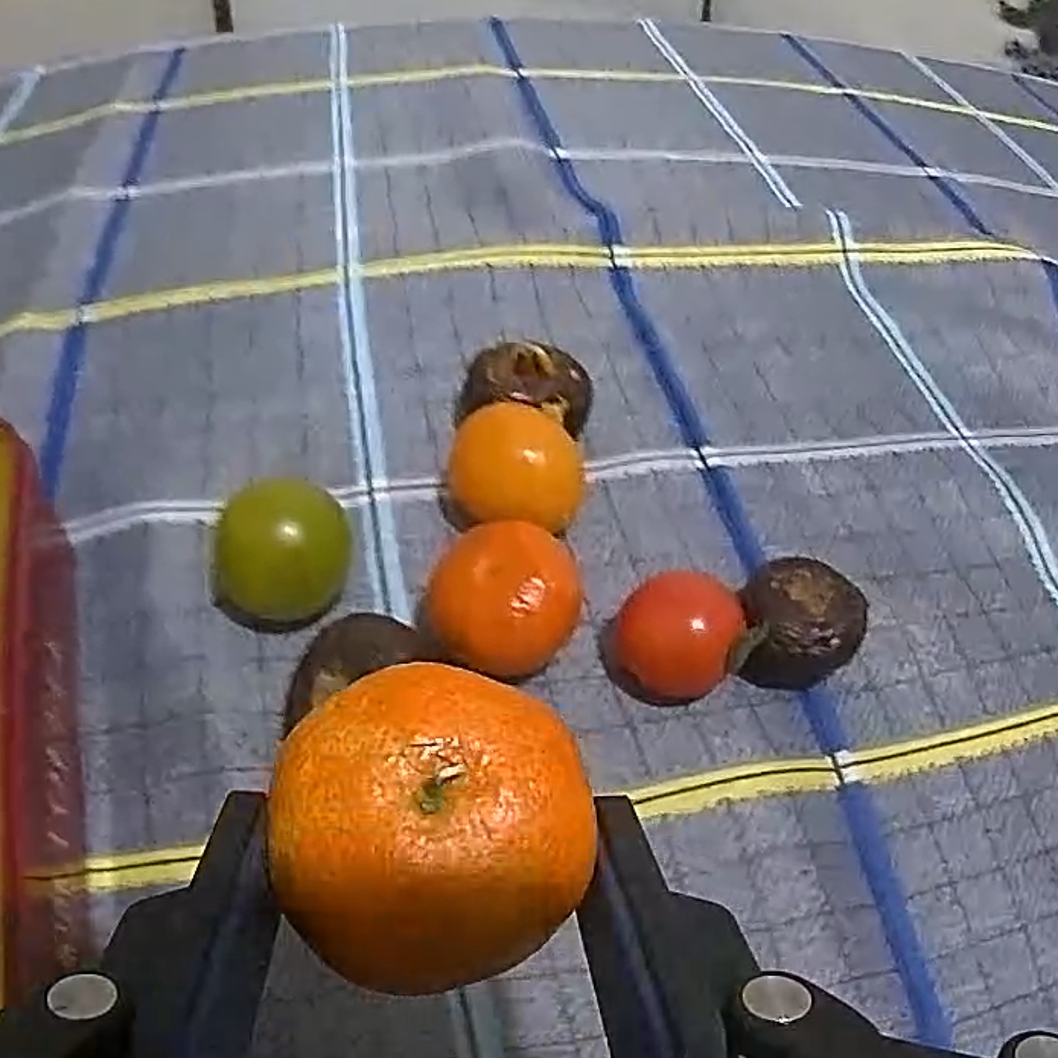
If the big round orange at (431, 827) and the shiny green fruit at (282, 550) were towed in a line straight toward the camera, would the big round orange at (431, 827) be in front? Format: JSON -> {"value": "yes"}
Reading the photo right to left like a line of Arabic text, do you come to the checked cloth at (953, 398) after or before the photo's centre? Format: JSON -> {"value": "before"}
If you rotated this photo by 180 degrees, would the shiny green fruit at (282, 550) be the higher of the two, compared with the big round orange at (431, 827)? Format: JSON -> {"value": "no"}
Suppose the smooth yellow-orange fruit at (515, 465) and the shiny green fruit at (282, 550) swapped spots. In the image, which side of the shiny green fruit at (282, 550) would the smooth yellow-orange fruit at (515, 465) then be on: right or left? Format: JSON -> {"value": "left"}
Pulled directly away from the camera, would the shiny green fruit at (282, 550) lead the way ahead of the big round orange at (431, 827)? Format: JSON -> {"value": "yes"}
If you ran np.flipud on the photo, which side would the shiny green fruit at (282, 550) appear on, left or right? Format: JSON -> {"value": "left"}
